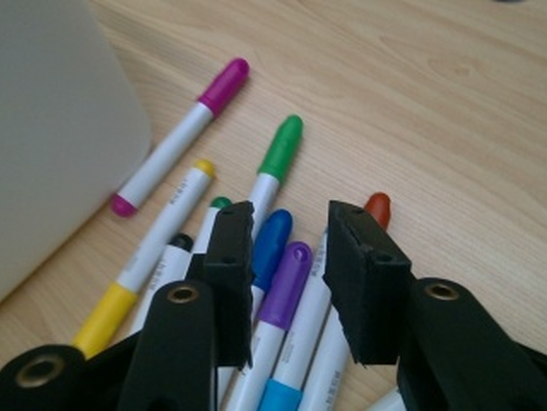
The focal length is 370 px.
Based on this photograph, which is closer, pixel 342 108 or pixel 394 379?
pixel 394 379

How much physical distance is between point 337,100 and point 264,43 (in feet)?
0.25

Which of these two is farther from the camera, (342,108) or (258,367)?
(342,108)

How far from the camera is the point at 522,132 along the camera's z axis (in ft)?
0.78

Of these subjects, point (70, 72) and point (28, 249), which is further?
point (28, 249)

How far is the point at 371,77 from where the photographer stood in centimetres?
26.2

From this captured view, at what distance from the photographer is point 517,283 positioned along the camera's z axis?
204 millimetres

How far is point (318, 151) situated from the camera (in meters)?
0.24

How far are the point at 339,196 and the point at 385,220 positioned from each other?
33 millimetres

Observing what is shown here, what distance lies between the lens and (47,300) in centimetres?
21.2

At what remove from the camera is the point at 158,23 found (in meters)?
0.29

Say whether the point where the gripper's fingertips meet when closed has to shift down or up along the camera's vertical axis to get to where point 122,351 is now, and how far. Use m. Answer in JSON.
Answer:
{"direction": "down", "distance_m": 0.019}

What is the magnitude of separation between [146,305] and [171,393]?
0.526 ft

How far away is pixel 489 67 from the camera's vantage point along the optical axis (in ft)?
0.85

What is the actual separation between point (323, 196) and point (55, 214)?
6.00 inches

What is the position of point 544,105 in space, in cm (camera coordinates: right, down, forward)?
(17.5, -6.5, 24.6)

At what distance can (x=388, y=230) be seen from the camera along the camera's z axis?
219 millimetres

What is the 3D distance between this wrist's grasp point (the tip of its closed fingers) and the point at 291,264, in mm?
90

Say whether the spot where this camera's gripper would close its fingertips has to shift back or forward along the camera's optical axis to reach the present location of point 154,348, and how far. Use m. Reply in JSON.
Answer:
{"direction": "back", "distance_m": 0.055}

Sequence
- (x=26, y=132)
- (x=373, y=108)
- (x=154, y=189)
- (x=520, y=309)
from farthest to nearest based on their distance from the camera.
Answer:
1. (x=373, y=108)
2. (x=154, y=189)
3. (x=520, y=309)
4. (x=26, y=132)

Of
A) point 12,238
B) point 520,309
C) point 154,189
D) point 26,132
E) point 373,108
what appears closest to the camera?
point 26,132

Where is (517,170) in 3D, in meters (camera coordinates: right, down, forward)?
(0.147, -0.021, 0.229)

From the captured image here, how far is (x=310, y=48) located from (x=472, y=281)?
0.19m

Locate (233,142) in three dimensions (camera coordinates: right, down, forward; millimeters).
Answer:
(-27, -42, 247)

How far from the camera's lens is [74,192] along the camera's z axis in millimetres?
195

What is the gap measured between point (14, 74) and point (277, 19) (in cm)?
20.8

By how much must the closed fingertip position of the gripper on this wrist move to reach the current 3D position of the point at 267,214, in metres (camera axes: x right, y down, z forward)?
(-0.008, -0.001, 0.108)
